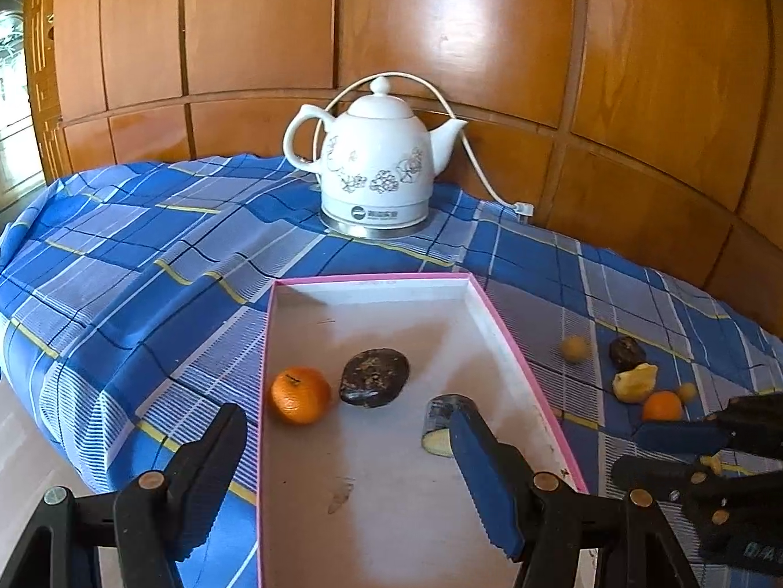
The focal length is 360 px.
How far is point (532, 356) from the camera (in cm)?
29.2
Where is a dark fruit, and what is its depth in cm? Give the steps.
Pixel: (373, 378)
Edge pixels: (342, 372), (405, 382)
Size in the image = √((405 − 342)² + (382 − 372)²) = 64 px
Physical size ≈ 4.4 cm
Distance = focal length × physical size ÷ size in the image = 360 × 4.4 ÷ 64 = 24.8 cm
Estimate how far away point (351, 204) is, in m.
0.424
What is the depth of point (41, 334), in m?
0.292
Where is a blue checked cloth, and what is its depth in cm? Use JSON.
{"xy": [119, 305], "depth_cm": 31.2}
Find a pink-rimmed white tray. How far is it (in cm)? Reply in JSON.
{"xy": [380, 564], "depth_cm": 16.3}
